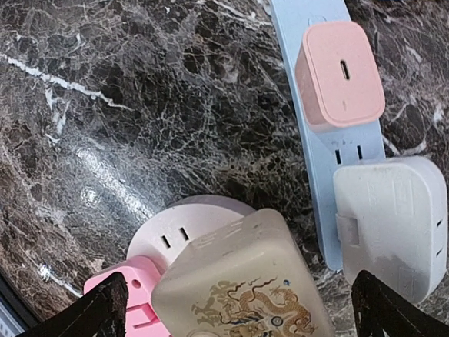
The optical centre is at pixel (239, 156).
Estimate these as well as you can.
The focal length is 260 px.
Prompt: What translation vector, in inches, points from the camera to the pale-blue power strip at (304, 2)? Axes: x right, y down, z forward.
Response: (1.5, -3.5, 5.2)

